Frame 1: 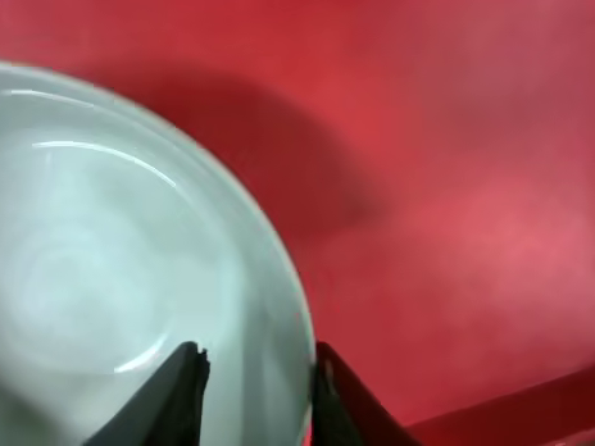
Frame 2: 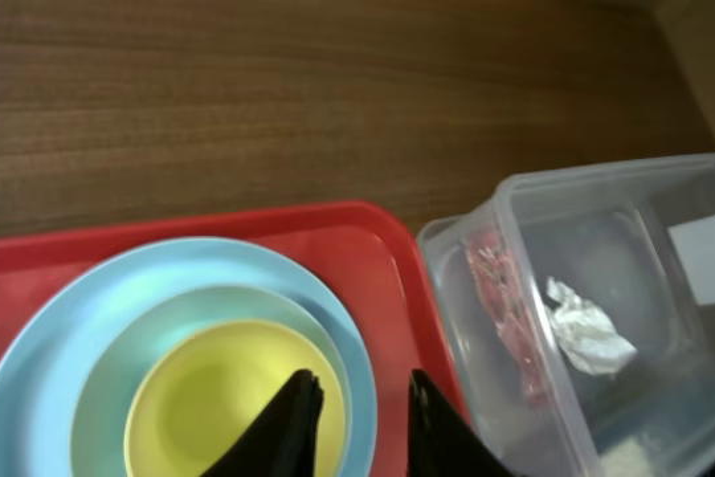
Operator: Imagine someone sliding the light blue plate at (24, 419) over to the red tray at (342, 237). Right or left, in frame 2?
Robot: right
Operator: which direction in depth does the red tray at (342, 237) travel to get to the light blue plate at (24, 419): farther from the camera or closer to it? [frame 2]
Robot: closer
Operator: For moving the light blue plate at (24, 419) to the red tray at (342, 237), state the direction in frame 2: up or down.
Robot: up
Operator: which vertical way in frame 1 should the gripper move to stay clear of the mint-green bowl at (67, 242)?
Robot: down
